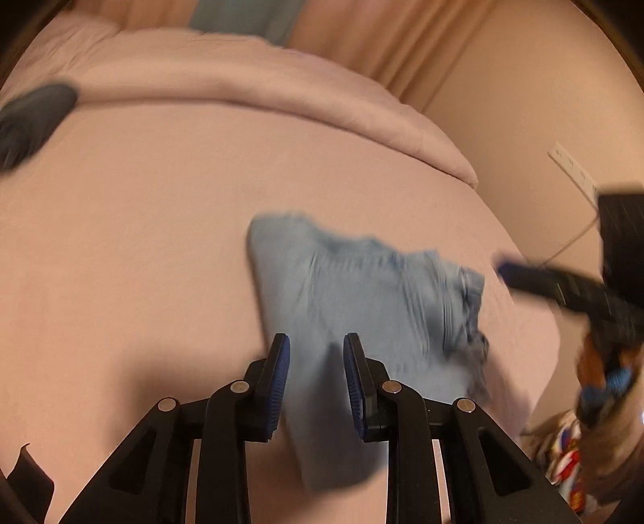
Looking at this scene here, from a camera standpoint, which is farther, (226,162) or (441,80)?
(441,80)

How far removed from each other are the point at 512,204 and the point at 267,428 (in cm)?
122.1

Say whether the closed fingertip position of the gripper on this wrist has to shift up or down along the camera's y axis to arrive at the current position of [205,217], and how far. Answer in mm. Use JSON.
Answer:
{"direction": "up", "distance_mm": 88}

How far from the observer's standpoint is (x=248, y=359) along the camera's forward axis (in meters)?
0.15

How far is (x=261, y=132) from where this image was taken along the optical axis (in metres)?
0.34

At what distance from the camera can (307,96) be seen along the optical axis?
1.196 ft

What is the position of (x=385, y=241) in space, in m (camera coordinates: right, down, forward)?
(0.077, -0.043, 0.292)

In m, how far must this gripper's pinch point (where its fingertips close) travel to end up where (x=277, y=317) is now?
0.04

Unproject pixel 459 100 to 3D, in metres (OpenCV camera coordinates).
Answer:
(0.773, -0.986, 0.978)

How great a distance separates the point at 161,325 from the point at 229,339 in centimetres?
4.9

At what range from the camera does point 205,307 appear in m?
0.16

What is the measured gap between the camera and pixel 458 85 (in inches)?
37.54

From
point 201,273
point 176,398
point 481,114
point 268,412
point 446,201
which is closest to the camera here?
point 268,412

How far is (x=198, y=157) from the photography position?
0.25 metres

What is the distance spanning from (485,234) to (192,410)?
2.023 ft

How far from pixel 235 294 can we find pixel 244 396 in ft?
0.37

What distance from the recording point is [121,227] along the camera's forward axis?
16.1 cm

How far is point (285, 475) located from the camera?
11.2cm

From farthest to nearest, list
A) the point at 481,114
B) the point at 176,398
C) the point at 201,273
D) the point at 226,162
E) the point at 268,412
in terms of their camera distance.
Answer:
the point at 481,114 > the point at 226,162 > the point at 201,273 > the point at 176,398 > the point at 268,412

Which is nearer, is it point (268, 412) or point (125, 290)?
point (268, 412)

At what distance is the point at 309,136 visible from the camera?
1.258ft

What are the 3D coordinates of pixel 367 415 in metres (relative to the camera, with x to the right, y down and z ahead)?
(0.015, 0.045, 0.072)

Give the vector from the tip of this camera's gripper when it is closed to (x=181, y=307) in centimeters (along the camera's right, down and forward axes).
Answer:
(-9.7, -1.4, 2.3)

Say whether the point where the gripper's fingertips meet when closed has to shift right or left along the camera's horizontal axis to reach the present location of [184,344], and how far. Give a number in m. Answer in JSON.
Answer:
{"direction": "left", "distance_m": 0.088}

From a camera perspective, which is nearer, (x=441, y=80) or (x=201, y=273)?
(x=201, y=273)

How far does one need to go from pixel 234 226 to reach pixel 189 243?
0.151 feet

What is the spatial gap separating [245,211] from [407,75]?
1372 mm
